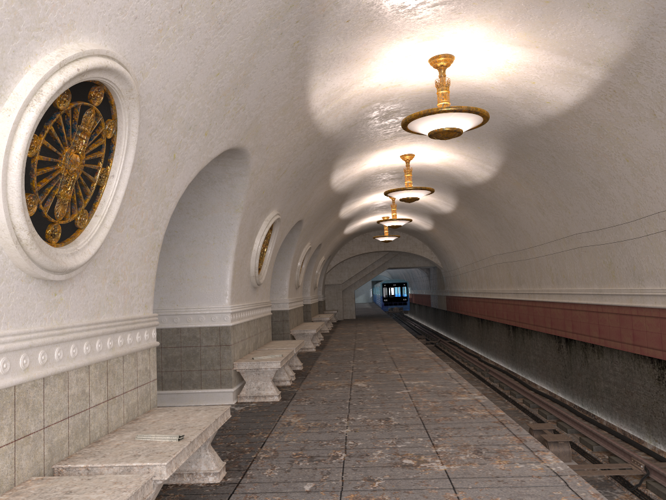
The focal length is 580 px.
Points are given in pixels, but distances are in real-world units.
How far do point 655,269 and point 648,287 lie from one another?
1.18 ft

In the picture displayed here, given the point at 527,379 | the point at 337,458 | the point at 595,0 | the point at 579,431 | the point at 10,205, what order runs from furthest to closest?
the point at 527,379 → the point at 579,431 → the point at 595,0 → the point at 337,458 → the point at 10,205

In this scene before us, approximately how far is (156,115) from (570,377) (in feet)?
32.9

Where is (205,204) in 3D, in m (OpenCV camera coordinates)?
(-1.54, -0.55, 7.01)

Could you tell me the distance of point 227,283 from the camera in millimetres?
7327

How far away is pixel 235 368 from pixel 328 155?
12.4 feet

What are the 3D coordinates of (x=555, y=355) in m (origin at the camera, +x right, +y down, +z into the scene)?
(4.66, 2.20, 12.07)

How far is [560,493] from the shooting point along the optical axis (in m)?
3.71

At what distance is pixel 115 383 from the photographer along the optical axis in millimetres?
3826

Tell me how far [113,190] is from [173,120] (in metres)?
0.86

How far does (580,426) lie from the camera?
29.2 feet

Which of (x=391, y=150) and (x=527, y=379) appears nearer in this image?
(x=391, y=150)

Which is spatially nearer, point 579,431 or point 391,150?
point 579,431

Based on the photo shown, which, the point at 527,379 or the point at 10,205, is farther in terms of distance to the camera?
the point at 527,379

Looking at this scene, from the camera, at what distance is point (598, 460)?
779cm

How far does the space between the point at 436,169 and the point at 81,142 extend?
10.3m

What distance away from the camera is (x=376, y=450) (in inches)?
192

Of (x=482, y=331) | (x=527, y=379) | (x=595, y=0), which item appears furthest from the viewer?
(x=482, y=331)

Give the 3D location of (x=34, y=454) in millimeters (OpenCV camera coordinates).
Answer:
(-1480, 1013, 2857)

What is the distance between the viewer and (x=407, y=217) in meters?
20.9

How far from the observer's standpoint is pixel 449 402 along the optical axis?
22.4ft

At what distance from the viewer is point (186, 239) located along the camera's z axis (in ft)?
23.8

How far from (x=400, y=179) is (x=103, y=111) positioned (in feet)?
36.4
